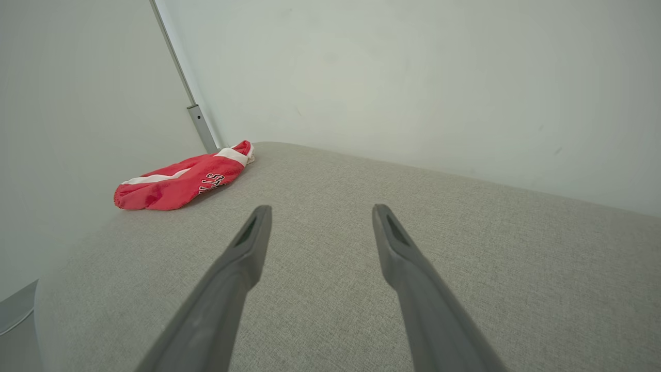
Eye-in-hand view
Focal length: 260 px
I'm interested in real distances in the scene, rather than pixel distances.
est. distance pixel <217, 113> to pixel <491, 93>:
88.6 centimetres.
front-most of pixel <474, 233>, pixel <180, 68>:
Pixel <474, 233>.
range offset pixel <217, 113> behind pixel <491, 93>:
54.7 centimetres.
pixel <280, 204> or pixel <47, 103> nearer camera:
Pixel <280, 204>.
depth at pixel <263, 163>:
47.1 centimetres.
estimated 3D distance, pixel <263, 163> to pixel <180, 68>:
68.0 centimetres.
